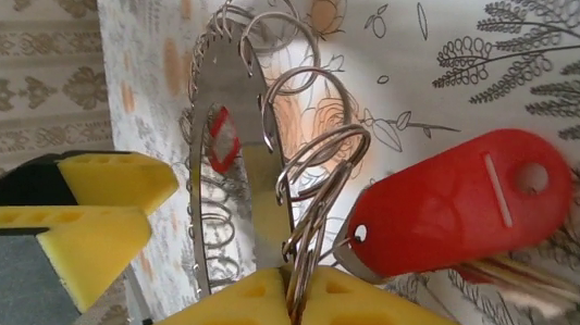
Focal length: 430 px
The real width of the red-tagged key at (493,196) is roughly 2.0 cm.
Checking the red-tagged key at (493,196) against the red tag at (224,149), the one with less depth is the red-tagged key.
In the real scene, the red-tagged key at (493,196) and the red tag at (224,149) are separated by 14.3 cm, point to point.
